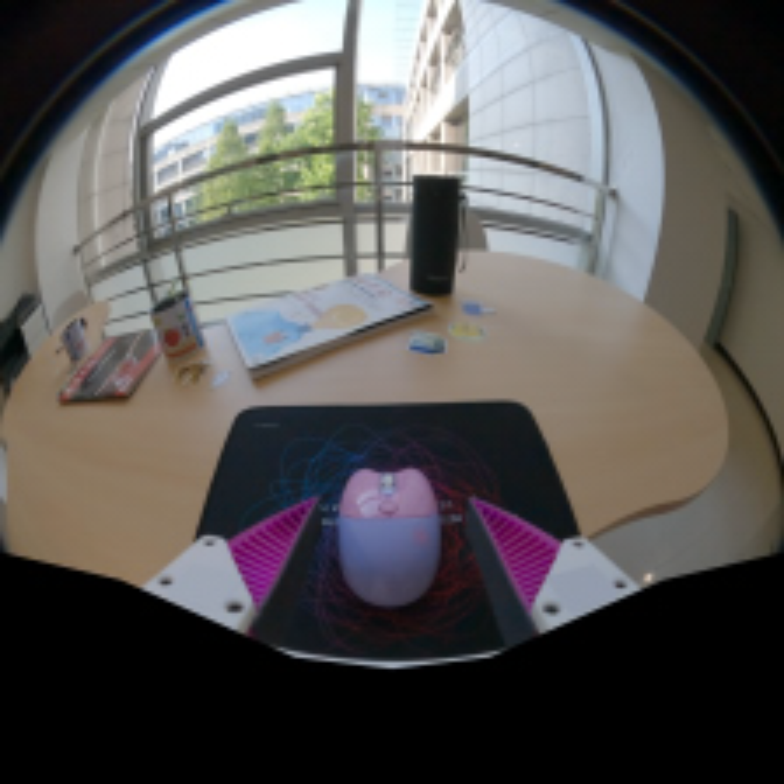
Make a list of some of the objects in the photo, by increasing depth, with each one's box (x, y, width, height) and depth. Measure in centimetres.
1. pink and purple computer mouse: [336, 469, 105, 140]; 15.6 cm
2. black mouse pad: [196, 402, 382, 260]; 24.7 cm
3. pen holder cup: [150, 290, 53, 67]; 34.8 cm
4. small colorful sticker: [410, 332, 38, 22]; 39.4 cm
5. black cylindrical speaker: [410, 175, 52, 119]; 40.7 cm
6. small colorful sticker: [448, 322, 38, 21]; 42.1 cm

